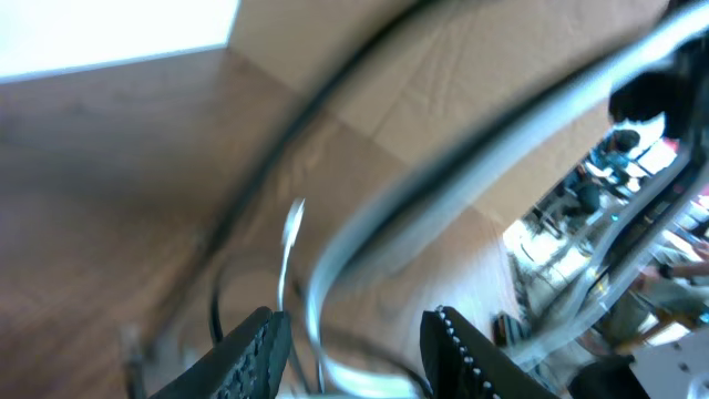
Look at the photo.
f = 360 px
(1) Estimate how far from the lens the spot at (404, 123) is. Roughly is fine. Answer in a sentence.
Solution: The depth is 85 cm.
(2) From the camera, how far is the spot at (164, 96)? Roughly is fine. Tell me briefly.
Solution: Looks like 57 cm.
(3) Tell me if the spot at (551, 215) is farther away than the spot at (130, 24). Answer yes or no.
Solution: yes
